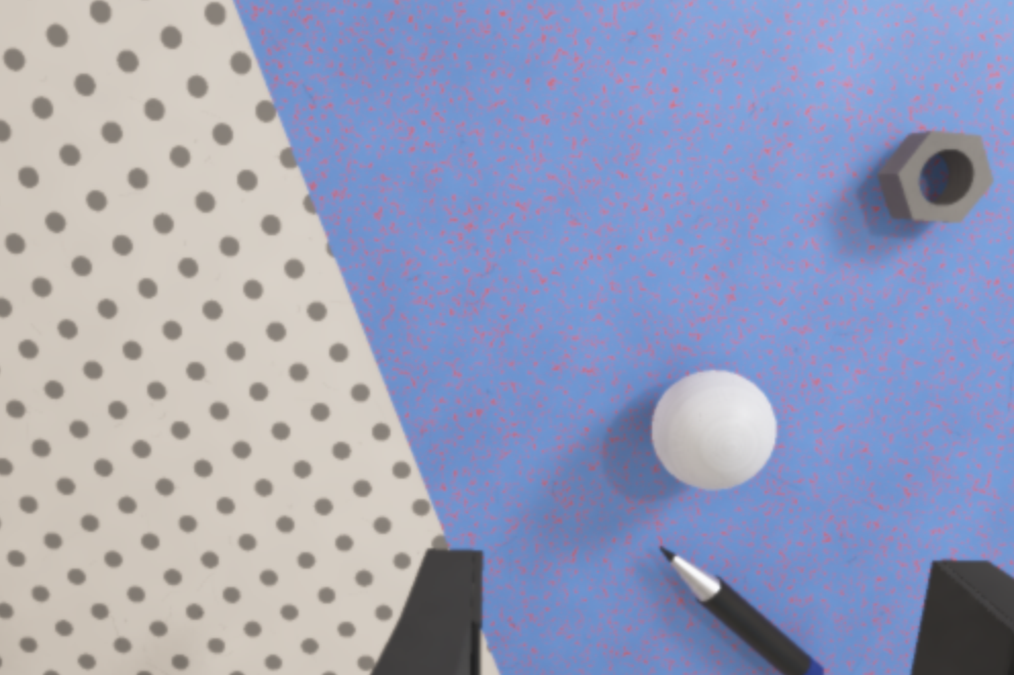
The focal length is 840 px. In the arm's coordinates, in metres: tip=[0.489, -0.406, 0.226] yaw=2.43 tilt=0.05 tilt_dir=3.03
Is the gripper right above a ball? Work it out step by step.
Ball: at (714, 430)
Spot straight below the gripper: (528, 323)
Gap right in the image ~ 0.079 m
Gap up in the image ~ -0.038 m
Image right, in the arm's axes = (cos(yaw), sin(yaw)) = (cos(2.43), sin(2.43)) = (-0.757, 0.653)
Image up, in the arm's axes = (-sin(yaw), cos(yaw)) = (-0.653, -0.757)
Move = gap right * image right + gap up * image up = 0.079 * (-0.757, 0.653) + (-0.038) * (-0.653, -0.757) = (-0.035, 0.080) m
Target = tip + move = (0.489, -0.406) + (-0.035, 0.080) = (0.454, -0.326) m
Length of the move = sqrt((-0.035)**2 + 0.080**2) = 0.087 m
Lined up (within 0.02 m)? 0.087 >= 0.02, so no
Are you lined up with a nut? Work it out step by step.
Nut: at (957, 187)
Spot straight below the gripper: (528, 323)
Gap right in the image ~ 0.196 m
Gap up in the image ~ 0.068 m
Image right, in the arm's axes = (cos(yaw), sin(yaw)) = (cos(2.43), sin(2.43)) = (-0.757, 0.653)
Image up, in the arm's axes = (-sin(yaw), cos(yaw)) = (-0.653, -0.757)
Move = gap right * image right + gap up * image up = 0.196 * (-0.757, 0.653) + 0.068 * (-0.653, -0.757) = (-0.193, 0.077) m
Target = tip + move = (0.489, -0.406) + (-0.193, 0.077) = (0.296, -0.329) m
Length of the move = sqrt((-0.193)**2 + 0.077**2) = 0.208 m
Lined up (within 0.02 m)? 0.208 >= 0.02, so no
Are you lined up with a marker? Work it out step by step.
Marker: at (749, 624)
Spot straight below the gripper: (528, 323)
Gap right in the image ~ 0.120 m
Gap up in the image ~ -0.154 m
Image right, in the arm's axes = (cos(yaw), sin(yaw)) = (cos(2.43), sin(2.43)) = (-0.757, 0.653)
Image up, in the arm's axes = (-sin(yaw), cos(yaw)) = (-0.653, -0.757)
Move = gap right * image right + gap up * image up = 0.120 * (-0.757, 0.653) + (-0.154) * (-0.653, -0.757) = (0.010, 0.195) m
Target = tip + move = (0.489, -0.406) + (0.010, 0.195) = (0.499, -0.211) m
Length of the move = sqrt(0.010**2 + 0.195**2) = 0.195 m
Lined up (within 0.02 m)? 0.195 >= 0.02, so no
